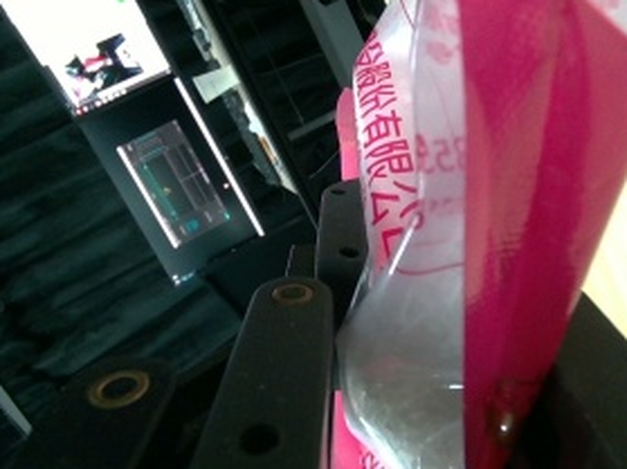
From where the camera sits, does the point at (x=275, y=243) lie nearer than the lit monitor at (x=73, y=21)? No
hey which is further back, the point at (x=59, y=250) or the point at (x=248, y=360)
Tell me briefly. That's the point at (x=59, y=250).
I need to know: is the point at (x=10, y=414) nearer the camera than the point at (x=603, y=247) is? No
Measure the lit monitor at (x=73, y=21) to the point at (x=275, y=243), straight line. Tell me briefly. It comes to 1.09 meters.
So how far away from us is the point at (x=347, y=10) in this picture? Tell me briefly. About 1.55 meters.
